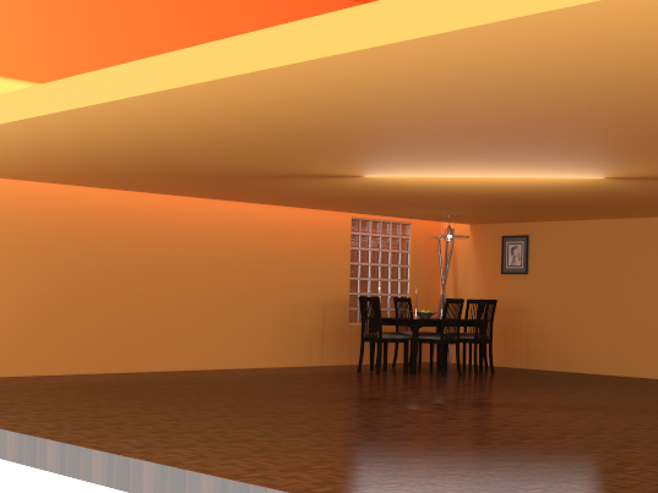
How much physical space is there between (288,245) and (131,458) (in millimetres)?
7033

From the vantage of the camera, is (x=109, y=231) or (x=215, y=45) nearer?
(x=215, y=45)

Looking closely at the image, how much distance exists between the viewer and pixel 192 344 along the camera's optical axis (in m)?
10.9

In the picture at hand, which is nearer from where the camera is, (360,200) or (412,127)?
(412,127)

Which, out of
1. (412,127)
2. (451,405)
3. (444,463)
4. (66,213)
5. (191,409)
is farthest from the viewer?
(66,213)

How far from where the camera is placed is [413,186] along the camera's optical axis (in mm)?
9133

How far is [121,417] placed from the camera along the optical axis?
6.62 m

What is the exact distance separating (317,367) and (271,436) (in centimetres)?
600

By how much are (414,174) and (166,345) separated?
3657 mm

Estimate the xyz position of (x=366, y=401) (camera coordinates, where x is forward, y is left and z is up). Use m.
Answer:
(8.22, -0.29, -1.17)

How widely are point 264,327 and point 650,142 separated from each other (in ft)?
19.5

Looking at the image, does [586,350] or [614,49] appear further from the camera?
[586,350]

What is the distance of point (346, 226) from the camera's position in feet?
41.5

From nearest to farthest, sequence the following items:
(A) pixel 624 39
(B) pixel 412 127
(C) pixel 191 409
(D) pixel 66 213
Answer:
(A) pixel 624 39, (B) pixel 412 127, (C) pixel 191 409, (D) pixel 66 213

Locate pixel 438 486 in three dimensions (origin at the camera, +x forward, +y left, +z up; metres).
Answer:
(4.59, -0.46, -1.01)

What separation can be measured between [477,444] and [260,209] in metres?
6.07

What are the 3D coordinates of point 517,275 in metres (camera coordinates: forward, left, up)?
(13.12, -2.21, -0.36)

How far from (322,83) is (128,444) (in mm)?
2093

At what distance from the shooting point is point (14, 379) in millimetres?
9115

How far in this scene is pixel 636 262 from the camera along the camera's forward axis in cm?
1211

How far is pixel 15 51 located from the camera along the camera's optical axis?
31.3 ft

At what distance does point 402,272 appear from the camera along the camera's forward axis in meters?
13.4

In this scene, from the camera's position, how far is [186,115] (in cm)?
567
